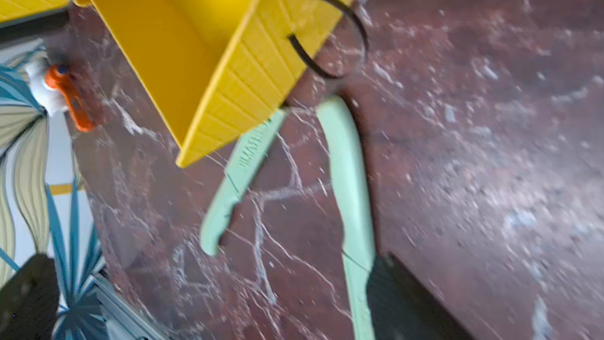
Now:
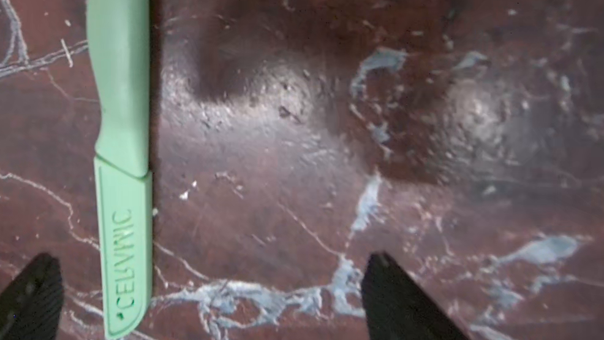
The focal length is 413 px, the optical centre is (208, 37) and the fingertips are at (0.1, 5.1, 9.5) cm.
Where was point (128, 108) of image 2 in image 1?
[360, 228]
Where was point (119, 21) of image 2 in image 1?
[347, 177]
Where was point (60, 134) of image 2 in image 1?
[323, 236]
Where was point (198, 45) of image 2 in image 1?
[397, 190]
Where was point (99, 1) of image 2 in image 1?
[336, 165]
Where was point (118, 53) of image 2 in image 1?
[351, 195]
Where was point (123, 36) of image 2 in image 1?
[353, 186]
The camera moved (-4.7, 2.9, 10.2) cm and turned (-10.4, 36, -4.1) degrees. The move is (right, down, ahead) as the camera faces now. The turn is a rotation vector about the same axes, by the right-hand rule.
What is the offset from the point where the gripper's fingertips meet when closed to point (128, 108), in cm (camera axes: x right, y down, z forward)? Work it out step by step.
Same point in image 1: (360, 228)
Lens distortion: small
Without the rotation = (360, 228) rotated by (10.4, -36, 4.1) degrees = (79, 140)
Shift in x = 79 - 128 = -49 px
Pixels from centre = 79 - 208 = -129 px
Depth = (focal length · move right - pixels from centre · move ahead) / shift = (413 · (-4.7) - (-129) · 10.2) / (-49) = (-1941.1 - (-1315.8)) / (-49) = -625.3 / (-49) = 12.8 cm
Right of the camera ≈ -2.5 cm
Down from the camera ≈ 2.0 cm
From the fingertips = (right, down, depth) - fingertips = (-2.5, 2.0, 12.8) - (0.1, 5.1, 9.5) = (-2.6, -3.1, 3.3) cm
Would the fingertips close on that exact spot? no
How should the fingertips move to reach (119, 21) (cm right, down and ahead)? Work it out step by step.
Same point in image 1: (347, 177)
Lens distortion: small, but non-square pixels can throw off triangulation
Estimated depth ≈ 11.4 cm
Right of the camera = (x - centre x) · depth / focal length = (119 - 208) · 11.4 / 413 = -2.5 cm
Down from the camera = (y - centre y) · depth / focal length = (21 - 37) · 11.4 / 413 = -0.4 cm
From the fingertips = (right, down, depth) - fingertips = (-2.5, -0.4, 11.4) - (0.1, 5.1, 9.5) = (-2.6, -5.5, 1.9) cm
Would the fingertips close on that exact spot? no
